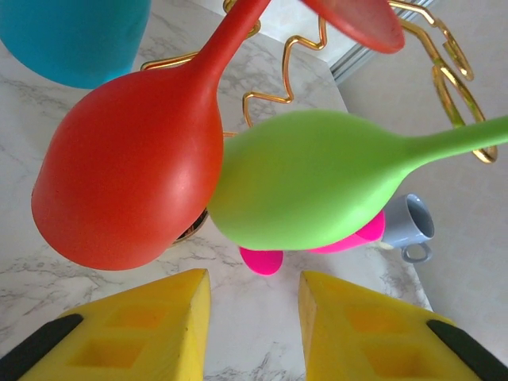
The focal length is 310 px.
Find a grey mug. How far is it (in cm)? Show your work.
Position in the image: (409, 225)
Edges: (405, 261), (410, 193)
Size in the image = sqrt((410 - 405)^2 + (261 - 193)^2) = 68 px
Real size ≈ 12.9 cm
Distance = focal length * real size / size in the image = 310 * 12.9 / 68 = 58.8 cm
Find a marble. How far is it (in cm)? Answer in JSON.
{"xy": [255, 343], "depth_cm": 36.3}
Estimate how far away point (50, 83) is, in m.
0.347
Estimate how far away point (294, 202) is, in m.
0.144
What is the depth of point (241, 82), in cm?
56.9
